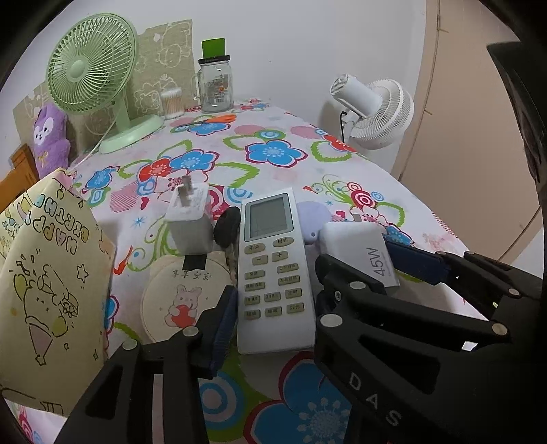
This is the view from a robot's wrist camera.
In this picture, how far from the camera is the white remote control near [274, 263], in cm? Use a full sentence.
The camera sees the white remote control near [274, 263] at a depth of 11.7 cm.
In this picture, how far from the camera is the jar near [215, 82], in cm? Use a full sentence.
The camera sees the jar near [215, 82] at a depth of 35.9 cm.
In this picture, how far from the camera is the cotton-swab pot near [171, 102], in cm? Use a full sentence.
The camera sees the cotton-swab pot near [171, 102] at a depth of 39.1 cm.
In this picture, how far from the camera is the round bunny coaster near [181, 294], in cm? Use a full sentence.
The camera sees the round bunny coaster near [181, 294] at a depth of 12.8 cm.
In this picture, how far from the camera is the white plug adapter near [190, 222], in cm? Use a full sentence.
The camera sees the white plug adapter near [190, 222] at a depth of 12.6 cm.
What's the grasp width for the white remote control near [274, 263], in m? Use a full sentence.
A gripper closing on the white remote control near [274, 263] needs an opening of about 0.040 m.
